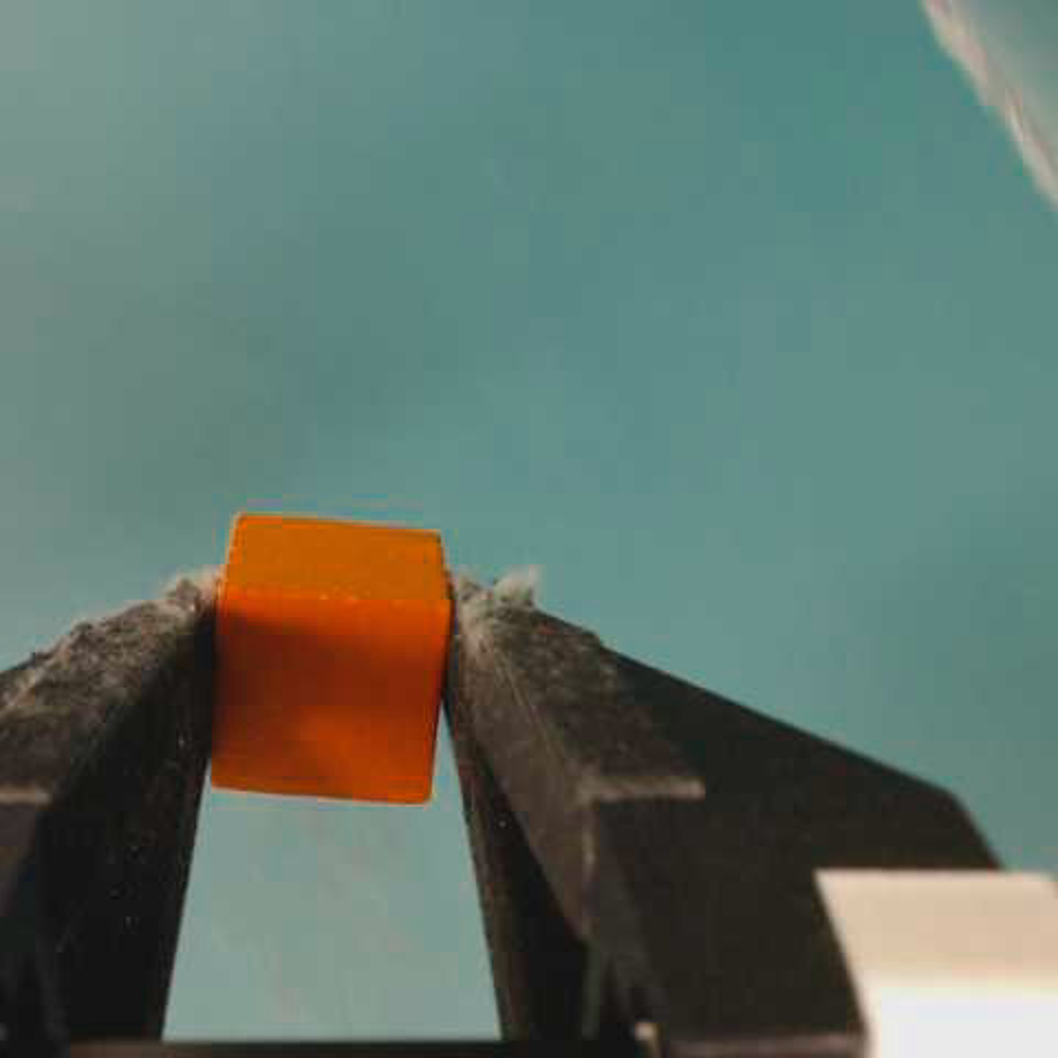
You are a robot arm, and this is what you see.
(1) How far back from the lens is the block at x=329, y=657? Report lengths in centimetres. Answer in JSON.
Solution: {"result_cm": 14.1}
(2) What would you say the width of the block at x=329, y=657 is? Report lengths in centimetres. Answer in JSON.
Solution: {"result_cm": 2.3}
